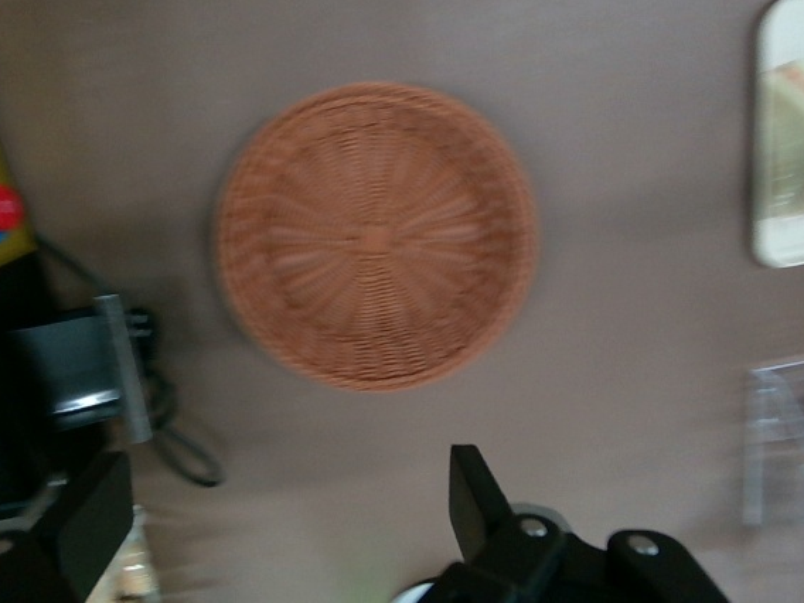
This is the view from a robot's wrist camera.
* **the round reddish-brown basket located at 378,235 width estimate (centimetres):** 28.9
